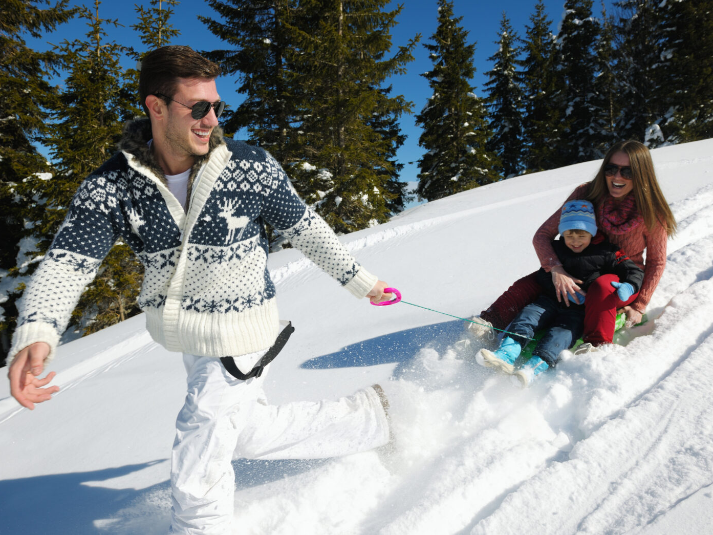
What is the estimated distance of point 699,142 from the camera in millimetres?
9321

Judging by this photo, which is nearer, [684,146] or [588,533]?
[588,533]

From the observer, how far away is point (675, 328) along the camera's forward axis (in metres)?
2.42

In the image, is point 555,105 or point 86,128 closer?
point 86,128

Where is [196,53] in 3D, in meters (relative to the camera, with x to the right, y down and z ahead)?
(-0.51, -0.69, 1.41)

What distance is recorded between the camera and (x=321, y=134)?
45.4 ft

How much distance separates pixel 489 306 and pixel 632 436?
161 centimetres

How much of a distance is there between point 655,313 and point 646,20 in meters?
25.6

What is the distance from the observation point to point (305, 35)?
41.0 ft

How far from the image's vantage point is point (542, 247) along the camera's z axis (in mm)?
2776

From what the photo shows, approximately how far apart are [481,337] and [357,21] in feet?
45.2

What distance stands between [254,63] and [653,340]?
605 inches

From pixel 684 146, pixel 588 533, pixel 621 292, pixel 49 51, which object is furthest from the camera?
pixel 49 51

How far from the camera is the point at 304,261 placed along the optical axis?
5.79m

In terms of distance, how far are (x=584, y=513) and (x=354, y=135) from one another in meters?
13.5

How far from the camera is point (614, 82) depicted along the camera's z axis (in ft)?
72.1

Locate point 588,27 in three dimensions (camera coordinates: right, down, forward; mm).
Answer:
(12103, -12507, 22805)

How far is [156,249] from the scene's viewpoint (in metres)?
1.46

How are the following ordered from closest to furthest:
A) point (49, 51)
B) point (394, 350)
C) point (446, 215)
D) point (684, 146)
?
point (394, 350)
point (446, 215)
point (684, 146)
point (49, 51)

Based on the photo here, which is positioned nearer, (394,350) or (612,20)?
(394,350)

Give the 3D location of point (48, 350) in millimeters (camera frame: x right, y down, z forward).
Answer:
(-867, 234, 1237)

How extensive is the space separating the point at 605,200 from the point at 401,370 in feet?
5.46

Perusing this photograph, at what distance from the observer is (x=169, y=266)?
1.49 metres
